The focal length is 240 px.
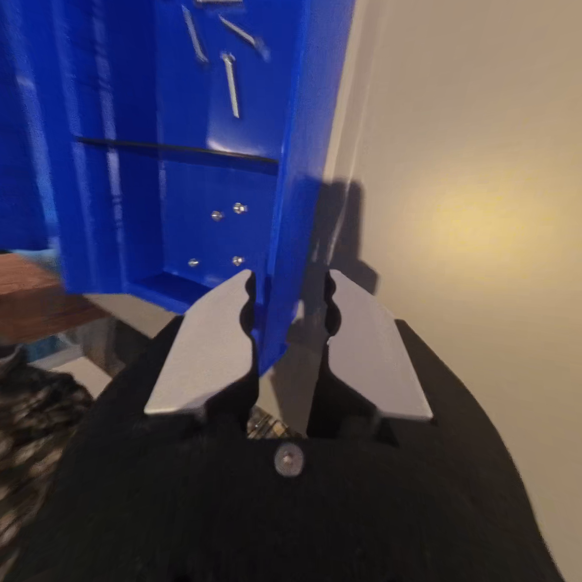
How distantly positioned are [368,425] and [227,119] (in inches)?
10.48

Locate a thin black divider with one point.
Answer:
(176, 151)

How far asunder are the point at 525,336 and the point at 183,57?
1.232ft

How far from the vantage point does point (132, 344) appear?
1.576 ft

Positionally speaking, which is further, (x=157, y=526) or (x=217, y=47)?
(x=217, y=47)

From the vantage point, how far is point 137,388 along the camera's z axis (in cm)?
6.6

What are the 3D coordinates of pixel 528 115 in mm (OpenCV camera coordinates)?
(148, -109, 152)

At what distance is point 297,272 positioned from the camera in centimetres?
19.9

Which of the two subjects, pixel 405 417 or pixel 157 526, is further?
pixel 405 417

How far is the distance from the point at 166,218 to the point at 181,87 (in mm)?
129

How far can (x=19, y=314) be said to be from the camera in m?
0.566

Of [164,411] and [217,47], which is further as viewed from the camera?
[217,47]

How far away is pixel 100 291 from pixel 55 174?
11.1 centimetres

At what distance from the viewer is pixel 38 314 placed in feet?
1.971

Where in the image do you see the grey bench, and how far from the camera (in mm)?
(456, 157), 171 mm

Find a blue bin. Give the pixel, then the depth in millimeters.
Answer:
(302, 157), 138 millimeters

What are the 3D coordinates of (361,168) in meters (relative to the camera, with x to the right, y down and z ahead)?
(0.057, -0.098, 0.196)

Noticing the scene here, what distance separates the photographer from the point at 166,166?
0.879ft

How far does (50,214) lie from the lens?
0.678 ft

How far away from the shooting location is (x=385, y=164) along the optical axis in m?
0.189
